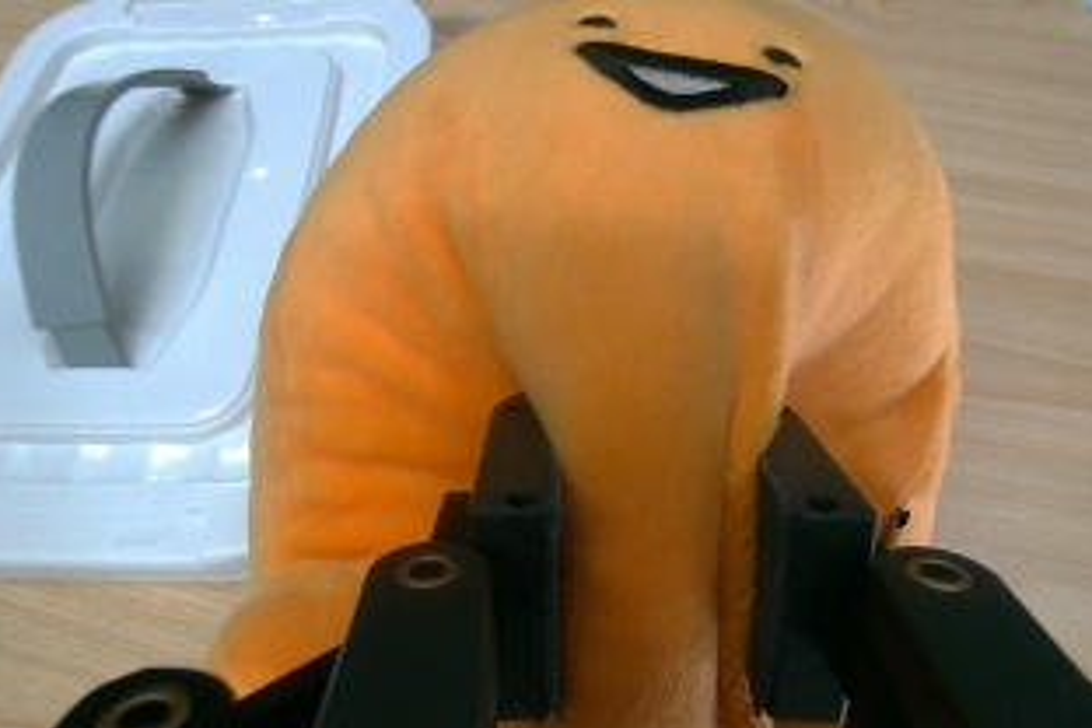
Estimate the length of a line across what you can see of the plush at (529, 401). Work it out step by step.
Actual size ≈ 10.8 cm
Edge pixels: (262, 361), (944, 463)
Size in the image = √((944 - 262)² + (463 - 361)²) = 690 px
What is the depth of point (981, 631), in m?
0.063
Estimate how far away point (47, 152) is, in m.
0.215
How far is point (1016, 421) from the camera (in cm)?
21.1
